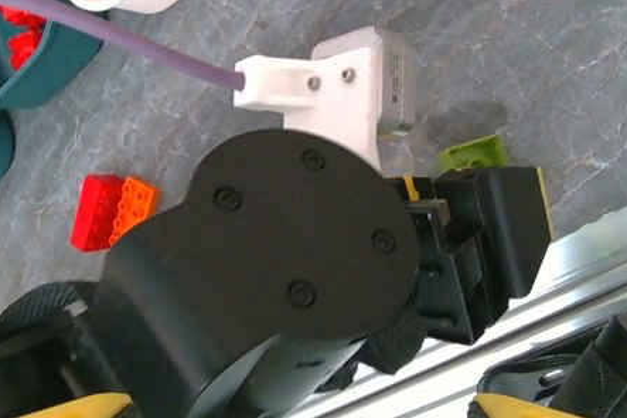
Prompt: Report the depth value at the red lego near (98, 207).
Response: ~45.5 cm

Prompt: I need the width of the red lego near (98, 207).
Response: ~2.9 cm

Prompt: Check the length of the red lego near (98, 207).
Response: ~6.5 cm

